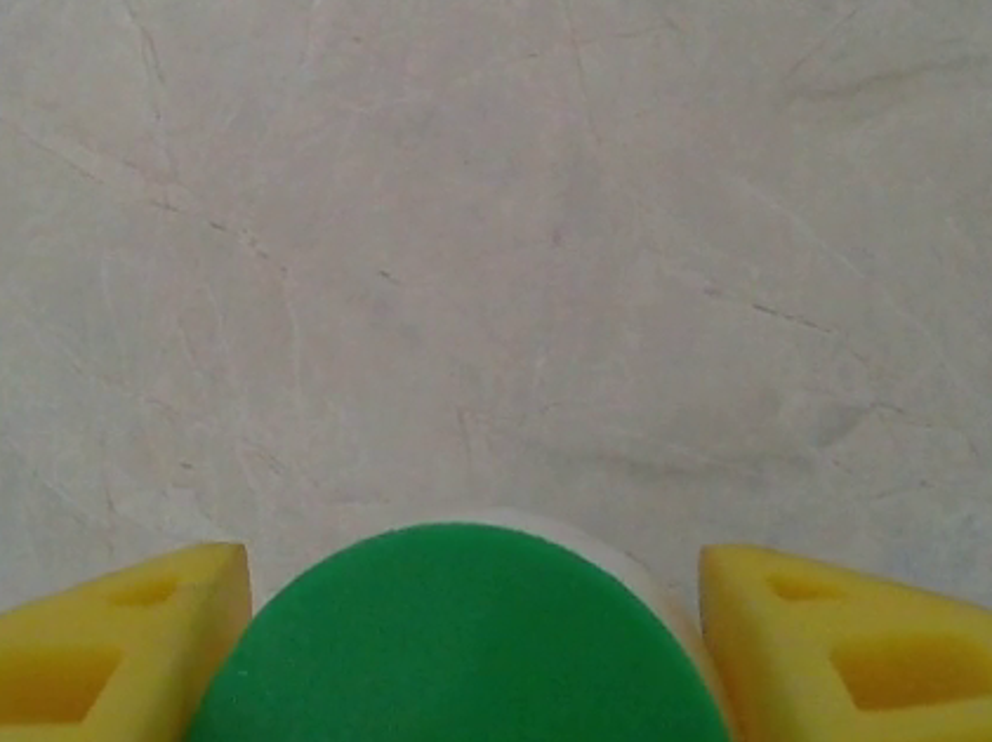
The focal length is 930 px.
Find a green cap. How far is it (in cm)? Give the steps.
Location: (453, 665)
Endpoints: (225, 665), (693, 665)
Span in pixels = 693 − 225 = 468 px
True span ≈ 3.4 cm
Depth = focal length × true span ÷ span in pixels = 930 × 3.4 ÷ 468 = 6.8 cm
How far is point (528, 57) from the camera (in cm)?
21.5
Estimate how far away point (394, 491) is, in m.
0.181
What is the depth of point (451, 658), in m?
0.066
